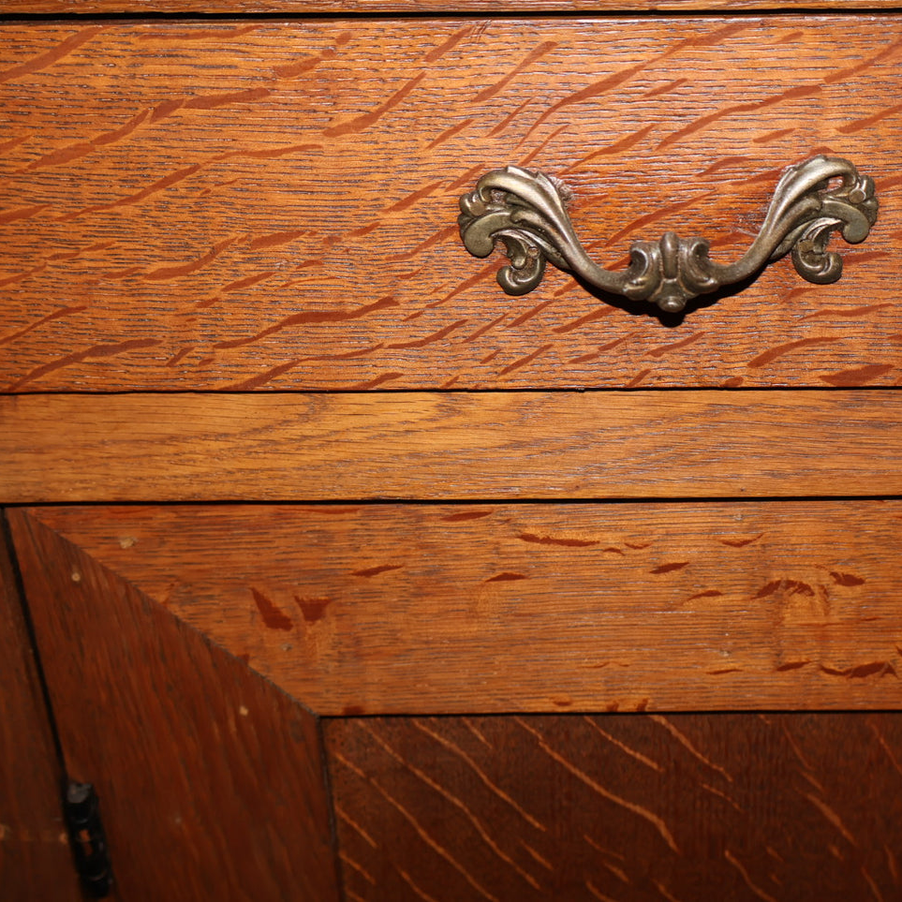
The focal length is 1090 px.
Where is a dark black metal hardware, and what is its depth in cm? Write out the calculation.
Pixel: (87, 840)
Endpoints: (77, 783), (99, 898)
Size in the image = sqrt((99 - 77)^2 + (898 - 783)^2) = 117 px
Actual size ≈ 4.0 cm
Distance from the camera = focal length * actual size / size in the image = 1090 * 4.0 / 117 = 37.3 cm
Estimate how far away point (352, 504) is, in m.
0.337
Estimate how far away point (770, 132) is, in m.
0.294
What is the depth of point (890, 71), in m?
0.288
